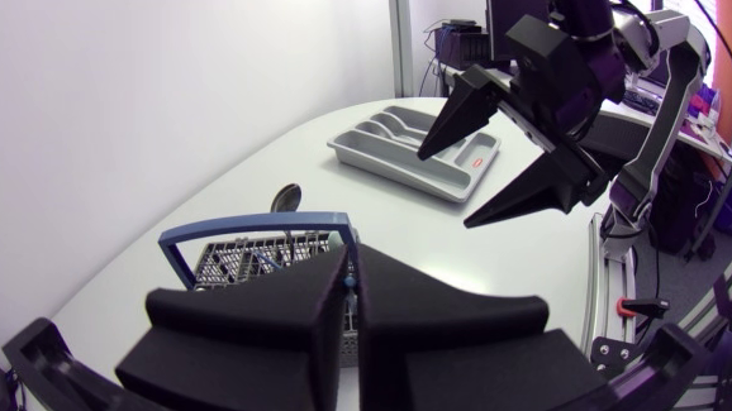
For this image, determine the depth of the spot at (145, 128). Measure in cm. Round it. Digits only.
51

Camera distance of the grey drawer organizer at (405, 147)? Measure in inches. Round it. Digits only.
25

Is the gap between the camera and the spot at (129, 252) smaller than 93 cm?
yes

